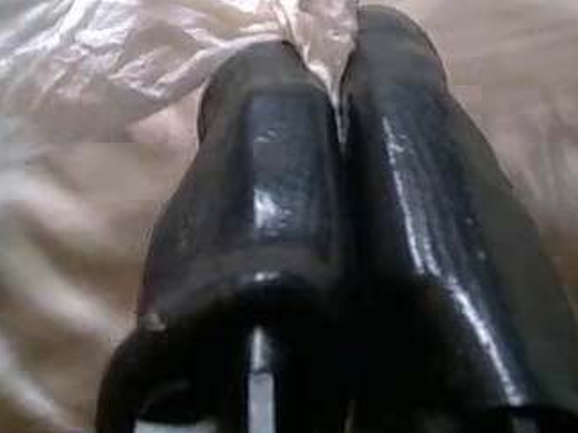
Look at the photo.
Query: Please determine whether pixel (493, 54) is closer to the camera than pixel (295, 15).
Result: Nope
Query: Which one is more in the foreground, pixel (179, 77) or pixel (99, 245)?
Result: pixel (179, 77)
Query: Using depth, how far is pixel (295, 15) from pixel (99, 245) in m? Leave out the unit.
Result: 0.13
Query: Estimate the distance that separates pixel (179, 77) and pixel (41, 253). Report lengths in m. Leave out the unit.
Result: 0.12
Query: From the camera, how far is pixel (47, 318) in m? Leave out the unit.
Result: 0.20
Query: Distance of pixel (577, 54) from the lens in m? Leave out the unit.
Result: 0.19
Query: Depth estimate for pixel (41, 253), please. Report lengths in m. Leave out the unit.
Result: 0.20
